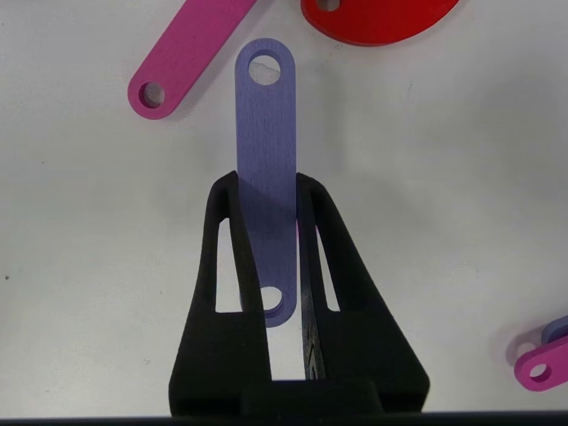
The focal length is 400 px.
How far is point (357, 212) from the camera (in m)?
0.161
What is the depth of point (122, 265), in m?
0.164
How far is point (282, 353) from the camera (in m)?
0.177
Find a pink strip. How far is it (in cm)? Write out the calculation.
Pixel: (218, 4)
Edge pixels: (169, 24), (213, 57)
Apparent span = sqrt((213 - 169)^2 + (57 - 24)^2) = 55 px
Physical span: about 1.8 cm
Depth = focal length * physical span / apparent span = 400 * 1.8 / 55 = 13.1 cm
